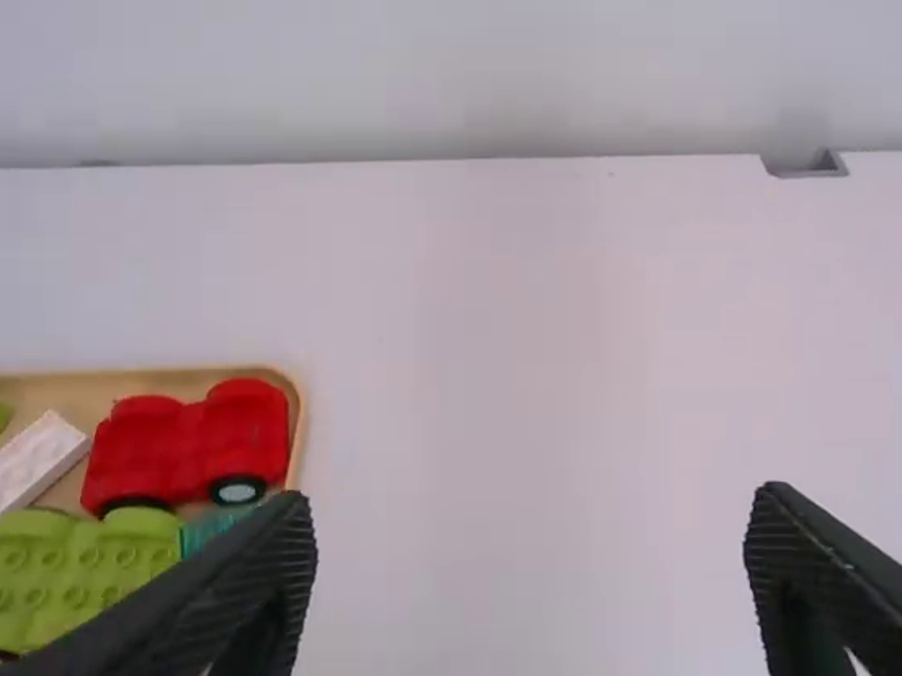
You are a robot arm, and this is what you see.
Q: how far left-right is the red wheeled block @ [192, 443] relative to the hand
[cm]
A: left: 16.9
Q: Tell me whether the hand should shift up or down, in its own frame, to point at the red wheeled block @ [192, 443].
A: down
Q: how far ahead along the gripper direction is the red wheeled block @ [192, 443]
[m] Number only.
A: 0.179
